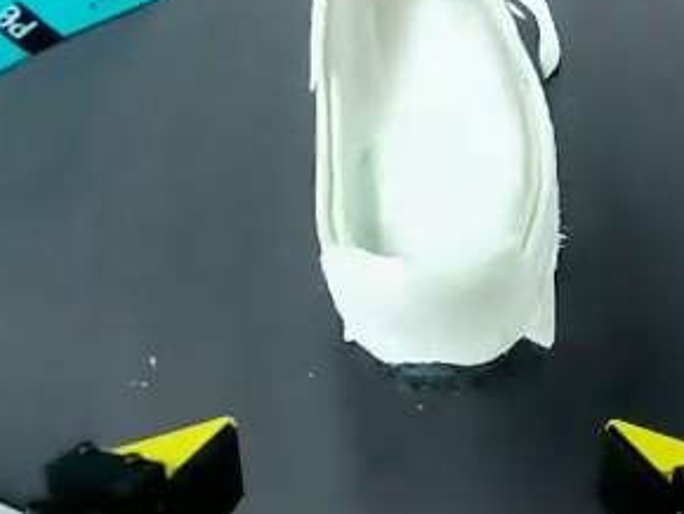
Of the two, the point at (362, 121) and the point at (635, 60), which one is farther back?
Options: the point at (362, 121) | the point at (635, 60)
the point at (635, 60)
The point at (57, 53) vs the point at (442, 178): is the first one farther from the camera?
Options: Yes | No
Yes
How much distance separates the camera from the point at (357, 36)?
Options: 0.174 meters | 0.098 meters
0.174 meters
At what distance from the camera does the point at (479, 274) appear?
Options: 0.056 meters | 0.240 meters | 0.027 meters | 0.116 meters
0.116 meters
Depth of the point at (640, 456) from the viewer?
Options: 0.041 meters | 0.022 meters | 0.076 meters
0.076 meters
